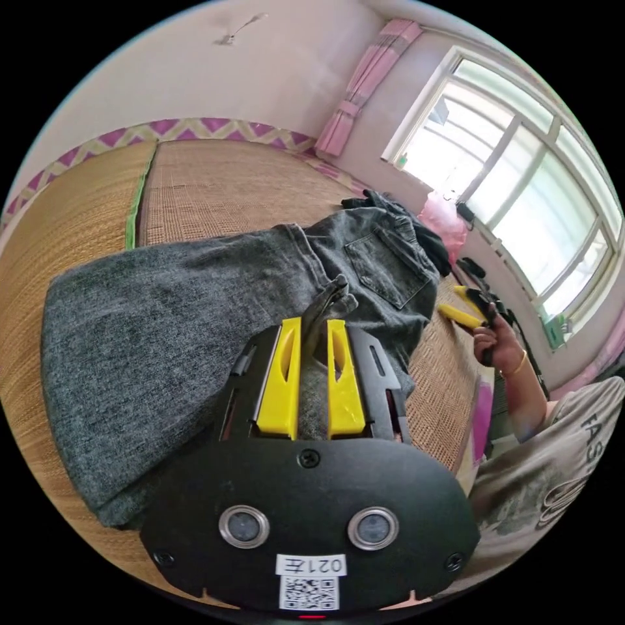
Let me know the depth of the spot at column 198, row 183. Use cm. about 40.4 centimetres
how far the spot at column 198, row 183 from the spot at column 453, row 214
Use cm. about 147.4 centimetres
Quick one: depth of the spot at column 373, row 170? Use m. about 1.507 metres
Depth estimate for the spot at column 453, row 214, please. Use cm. about 95.2 centimetres
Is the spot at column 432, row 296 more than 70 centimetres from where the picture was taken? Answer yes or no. no
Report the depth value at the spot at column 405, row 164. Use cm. about 134.3 centimetres
